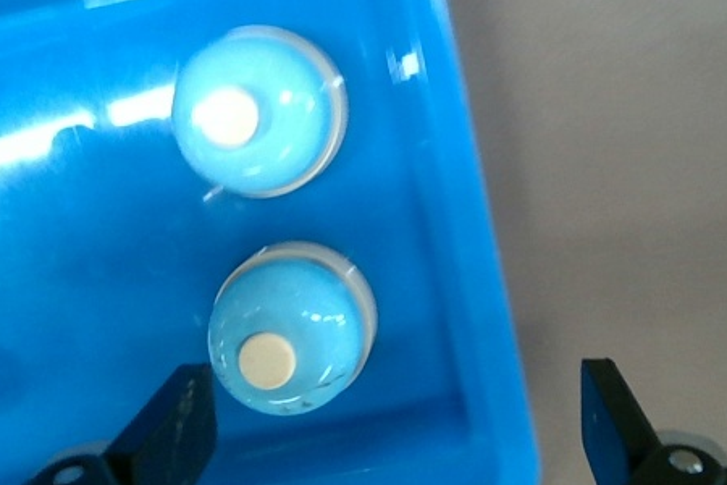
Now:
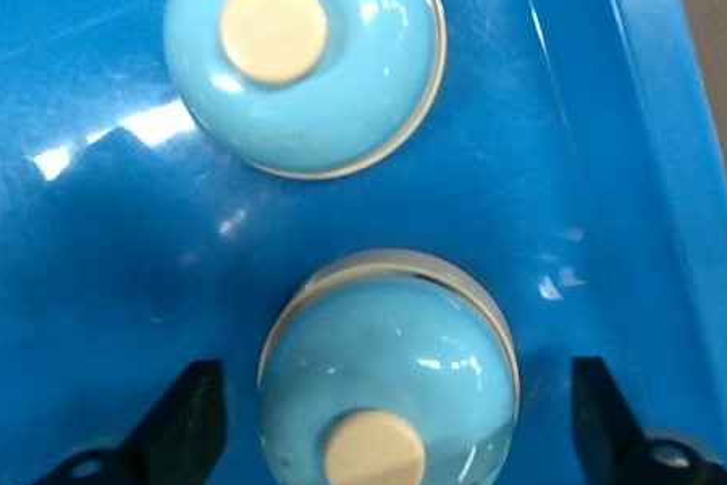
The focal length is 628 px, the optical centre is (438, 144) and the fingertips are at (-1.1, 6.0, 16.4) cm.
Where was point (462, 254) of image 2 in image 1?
[348, 249]
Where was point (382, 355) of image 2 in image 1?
[280, 304]
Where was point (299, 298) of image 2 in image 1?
[241, 266]
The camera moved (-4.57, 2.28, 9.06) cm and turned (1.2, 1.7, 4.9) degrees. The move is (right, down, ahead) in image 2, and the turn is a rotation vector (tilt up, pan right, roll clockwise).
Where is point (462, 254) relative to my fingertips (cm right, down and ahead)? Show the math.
Same point in image 1: (348, 249)
Lens distortion: small
Without the rotation = (348, 249) rotated by (-1.2, -1.7, -4.9) degrees = (338, 271)
Disparity in x = 338 - 462 = -124 px
Pixels from centre = 338 - 438 = -100 px
Depth = (focal length * move right - pixels from centre * move ahead) / disparity = (628 * (-4.57) - (-100) * 9.06) / (-124) = (-2869.96 - (-906)) / (-124) = -1963.96 / (-124) = 15.8 cm
Right of the camera = (x - centre x) * depth / focal length = (462 - 438) * 15.8 / 628 = 0.6 cm
Down from the camera = (y - centre y) * depth / focal length = (254 - 144) * 15.8 / 628 = 2.8 cm
From the fingertips = (right, down, depth) - fingertips = (0.6, 2.8, 15.8) - (-1.1, 6.0, 16.4) = (1.7, -3.2, -0.6) cm
Between the fingers? no
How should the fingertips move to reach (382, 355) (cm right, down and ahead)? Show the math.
Same point in image 1: (280, 304)
Lens distortion: small
Without the rotation = (280, 304) rotated by (-1.2, -1.7, -4.9) degrees = (274, 333)
Disparity in x = 274 - 382 = -108 px
Pixels from centre = 274 - 438 = -164 px
Depth = (focal length * move right - pixels from centre * move ahead) / disparity = (628 * (-4.57) - (-164) * 9.06) / (-108) = (-2869.96 - (-1485.84)) / (-108) = -1384.12 / (-108) = 12.8 cm
Right of the camera = (x - centre x) * depth / focal length = (382 - 438) * 12.8 / 628 = -1.1 cm
Down from the camera = (y - centre y) * depth / focal length = (355 - 144) * 12.8 / 628 = 4.3 cm
From the fingertips = (right, down, depth) - fingertips = (-1.1, 4.3, 12.8) - (-1.1, 6.0, 16.4) = (0.0, -1.7, -3.6) cm
Between the fingers? no
